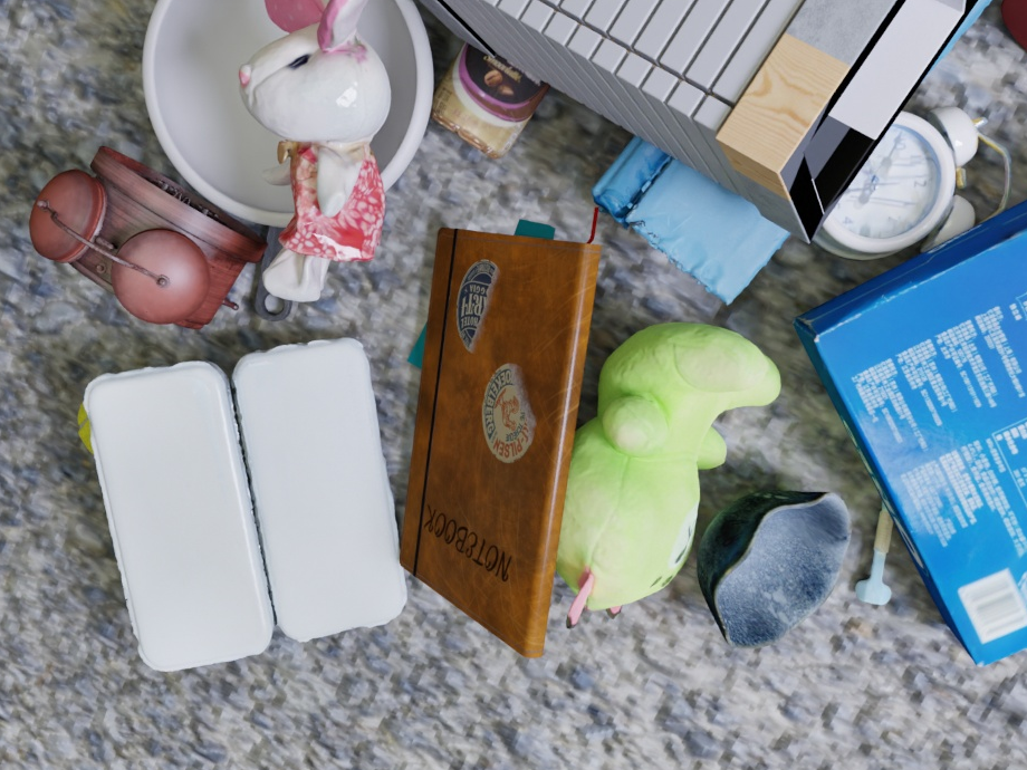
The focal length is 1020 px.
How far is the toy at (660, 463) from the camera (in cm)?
61.7
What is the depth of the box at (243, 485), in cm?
68.6
